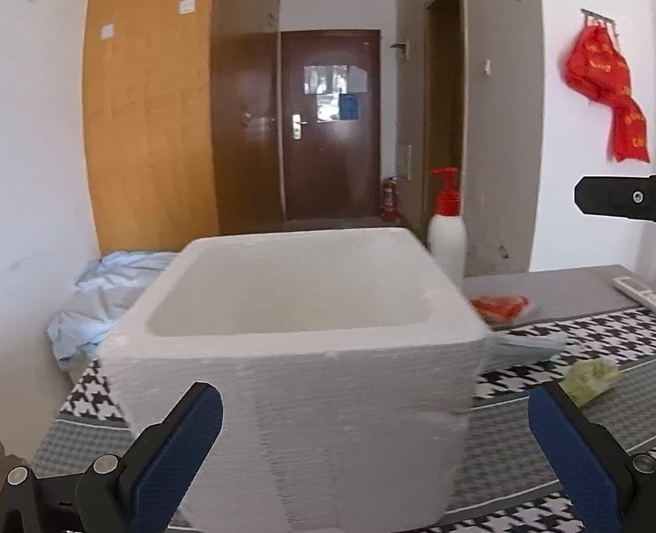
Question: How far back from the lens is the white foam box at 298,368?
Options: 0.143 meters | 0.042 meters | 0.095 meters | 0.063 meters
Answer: 0.143 meters

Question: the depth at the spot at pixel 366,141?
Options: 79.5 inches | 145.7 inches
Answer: 145.7 inches

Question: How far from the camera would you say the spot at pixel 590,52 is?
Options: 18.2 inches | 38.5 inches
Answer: 38.5 inches

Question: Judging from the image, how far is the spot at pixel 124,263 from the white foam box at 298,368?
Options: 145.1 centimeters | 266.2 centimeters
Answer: 145.1 centimeters

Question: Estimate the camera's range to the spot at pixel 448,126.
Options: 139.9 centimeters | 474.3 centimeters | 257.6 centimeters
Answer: 257.6 centimeters

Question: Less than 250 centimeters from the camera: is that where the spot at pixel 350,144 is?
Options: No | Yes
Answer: No

